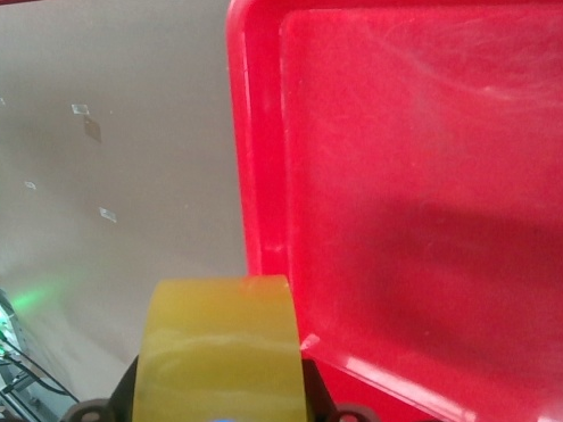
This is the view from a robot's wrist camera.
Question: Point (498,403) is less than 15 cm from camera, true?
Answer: no

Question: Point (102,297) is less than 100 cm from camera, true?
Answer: yes

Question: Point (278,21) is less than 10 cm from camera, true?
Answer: no

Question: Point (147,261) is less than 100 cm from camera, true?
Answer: yes

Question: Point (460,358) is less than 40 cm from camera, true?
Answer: yes

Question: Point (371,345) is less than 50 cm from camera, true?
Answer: yes

